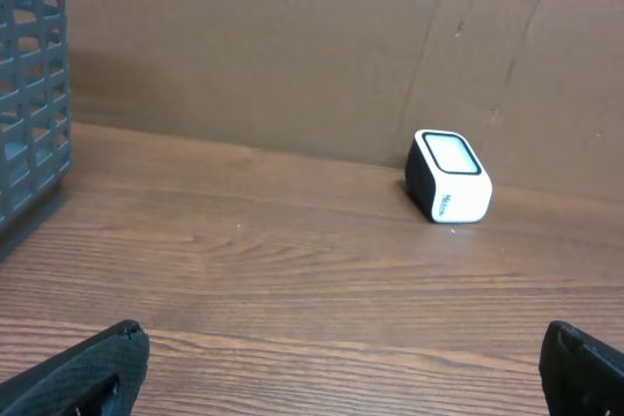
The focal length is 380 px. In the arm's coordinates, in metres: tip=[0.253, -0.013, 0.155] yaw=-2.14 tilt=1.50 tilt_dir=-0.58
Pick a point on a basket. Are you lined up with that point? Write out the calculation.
Basket: pixel (17, 35)
Spot straight below the gripper: below the image
Gap right in the image ≈ -0.235 m
Gap up in the image ≈ 0.225 m
Image right, in the arm's axes = (cos(yaw), sin(yaw)) = (cos(-2.14), sin(-2.14)) = (-0.539, -0.842)
Image up, in the arm's axes = (-sin(yaw), cos(yaw)) = (0.842, -0.539)
Move = gap right × image right + gap up × image up = -0.235 × (-0.539, -0.842) + 0.225 × (0.842, -0.539) = (0.316, 0.077) m
Goal = tip + move = (0.253, -0.013) + (0.316, 0.077) = (0.569, 0.064) m
Distance to move = √(0.316² + 0.077²) = 0.325 m
Lined up (within 0.02 m)? 0.325 ≥ 0.02, so no
